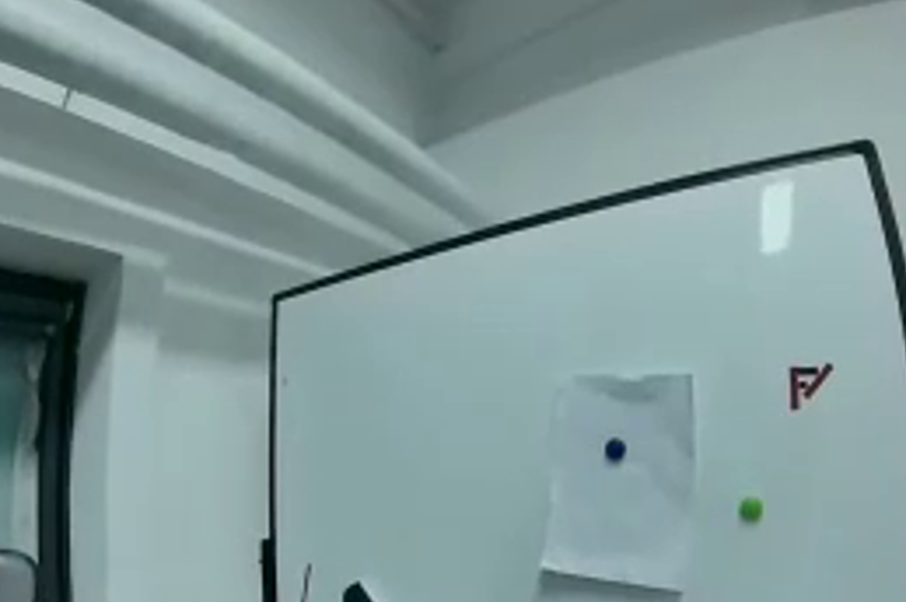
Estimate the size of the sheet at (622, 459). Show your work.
True size ≈ 30.6 cm
Endpoints: (614, 586), (628, 377)
Size in the image = √((628 − 614)² + (586 − 377)²) = 209 px
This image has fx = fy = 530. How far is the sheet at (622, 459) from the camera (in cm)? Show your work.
Distance = focal length × true size ÷ size in the image = 530 × 30.6 ÷ 209 = 77.6 cm
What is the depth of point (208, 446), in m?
1.229
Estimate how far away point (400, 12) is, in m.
1.998
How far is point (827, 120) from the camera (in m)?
1.162
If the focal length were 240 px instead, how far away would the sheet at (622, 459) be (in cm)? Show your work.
Distance = focal length × true size ÷ size in the image = 240 × 30.6 ÷ 209 = 35.1 cm
